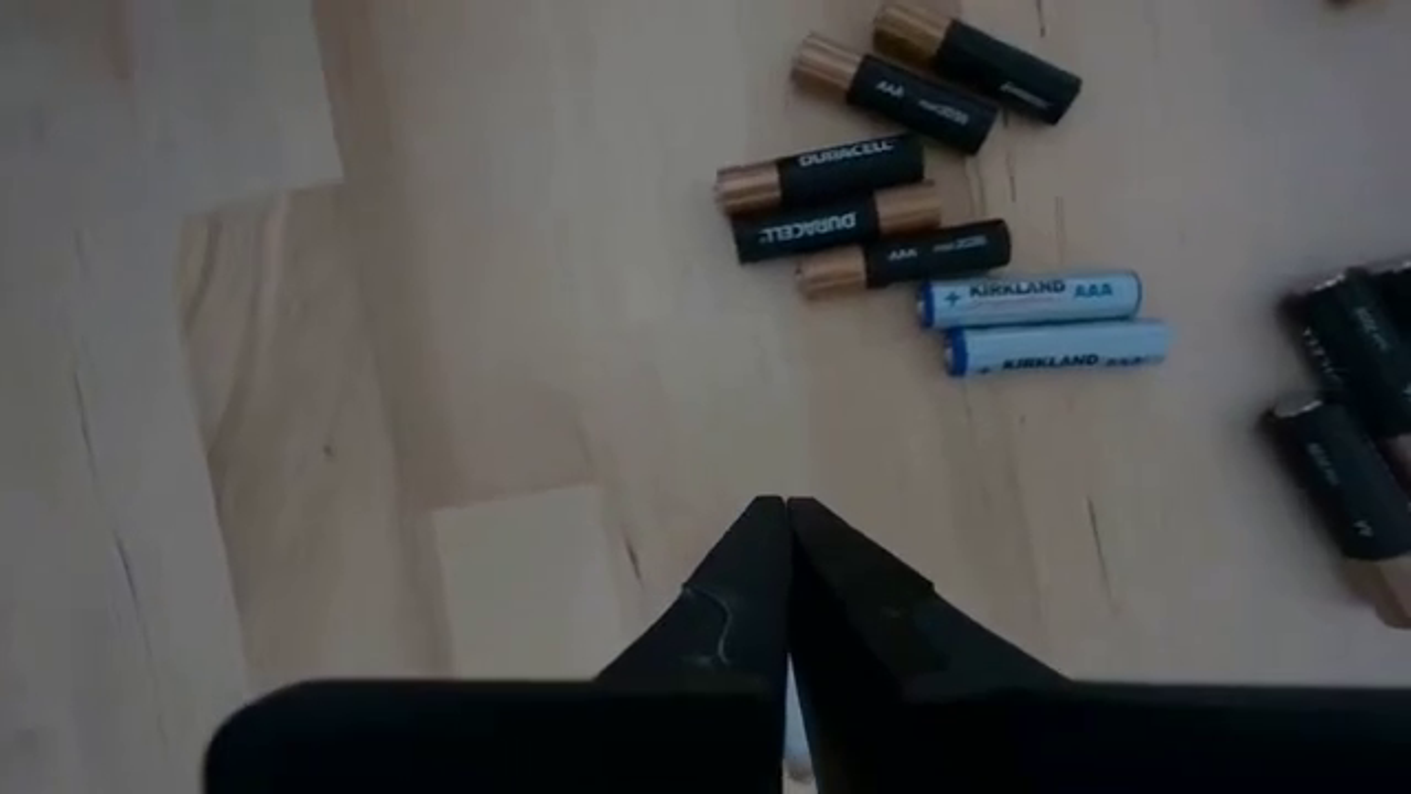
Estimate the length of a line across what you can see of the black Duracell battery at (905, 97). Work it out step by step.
Real size ≈ 4.2 cm
Edge pixels: (796, 54), (988, 131)
Apparent size = sqrt((988 - 796)^2 + (131 - 54)^2) = 207 px
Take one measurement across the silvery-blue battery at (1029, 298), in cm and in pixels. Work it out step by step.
Real size ≈ 4.4 cm
Edge pixels: (917, 305), (1140, 293)
Apparent size = sqrt((1140 - 917)^2 + (305 - 293)^2) = 223 px
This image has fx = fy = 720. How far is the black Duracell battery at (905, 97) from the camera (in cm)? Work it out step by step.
Distance = focal length * real size / apparent size = 720 * 4.2 / 207 = 14.6 cm
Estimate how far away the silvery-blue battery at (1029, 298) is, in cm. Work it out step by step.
Distance = focal length * real size / apparent size = 720 * 4.4 / 223 = 14.2 cm
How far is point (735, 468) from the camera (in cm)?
16.0
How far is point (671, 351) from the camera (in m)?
0.160
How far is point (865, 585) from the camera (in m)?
0.074
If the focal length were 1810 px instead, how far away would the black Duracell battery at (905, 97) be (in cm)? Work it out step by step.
Distance = focal length * real size / apparent size = 1810 * 4.2 / 207 = 36.7 cm
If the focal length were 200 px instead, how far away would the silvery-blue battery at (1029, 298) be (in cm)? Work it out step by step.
Distance = focal length * real size / apparent size = 200 * 4.4 / 223 = 3.9 cm
